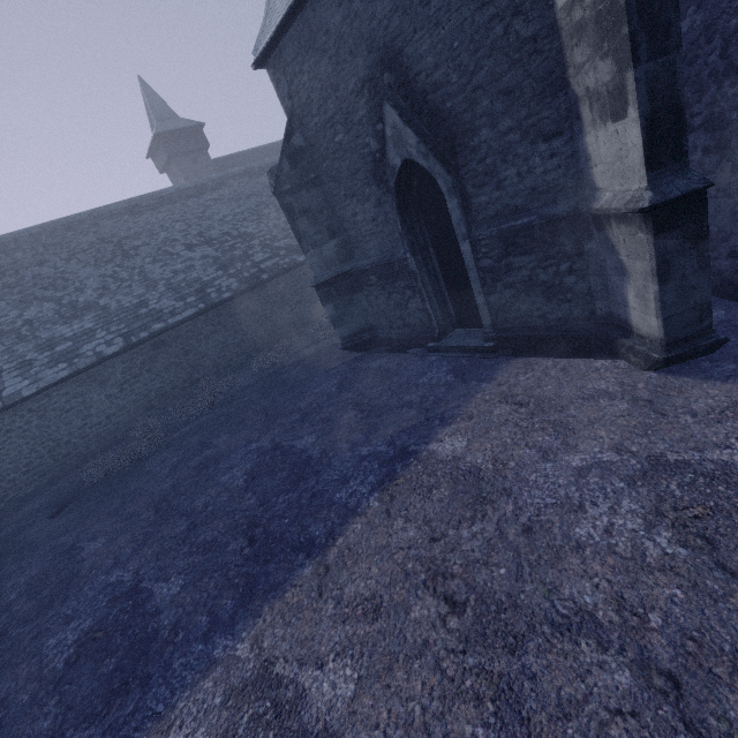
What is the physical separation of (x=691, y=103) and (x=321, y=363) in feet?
32.6

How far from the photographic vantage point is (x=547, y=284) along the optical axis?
6.50 m

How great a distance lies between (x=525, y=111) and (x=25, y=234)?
2128 centimetres

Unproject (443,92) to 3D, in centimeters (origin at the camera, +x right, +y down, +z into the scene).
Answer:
(127, -471, 629)

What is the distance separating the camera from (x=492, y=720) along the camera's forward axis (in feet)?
8.96

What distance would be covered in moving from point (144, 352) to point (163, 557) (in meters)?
10.5

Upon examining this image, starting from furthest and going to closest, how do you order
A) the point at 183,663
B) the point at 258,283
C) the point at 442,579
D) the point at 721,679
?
the point at 258,283, the point at 183,663, the point at 442,579, the point at 721,679

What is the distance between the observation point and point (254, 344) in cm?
1705

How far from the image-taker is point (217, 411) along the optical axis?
39.8 ft

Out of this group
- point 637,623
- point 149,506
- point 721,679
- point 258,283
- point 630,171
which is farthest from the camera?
point 258,283

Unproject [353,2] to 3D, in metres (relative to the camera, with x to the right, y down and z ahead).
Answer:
(-0.28, -6.51, 6.56)

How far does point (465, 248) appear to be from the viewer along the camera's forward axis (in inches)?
287

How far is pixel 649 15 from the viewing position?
379cm

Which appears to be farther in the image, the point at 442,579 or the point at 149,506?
the point at 149,506

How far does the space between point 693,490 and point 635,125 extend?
403cm

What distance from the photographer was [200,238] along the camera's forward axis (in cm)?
1822

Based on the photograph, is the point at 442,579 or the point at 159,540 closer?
the point at 442,579

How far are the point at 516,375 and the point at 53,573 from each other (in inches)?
379

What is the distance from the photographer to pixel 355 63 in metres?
7.15

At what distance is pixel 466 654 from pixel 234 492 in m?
5.20

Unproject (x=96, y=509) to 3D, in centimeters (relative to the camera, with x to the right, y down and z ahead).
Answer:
(-669, 344, 905)

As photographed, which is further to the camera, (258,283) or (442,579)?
(258,283)

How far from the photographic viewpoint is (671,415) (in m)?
4.53
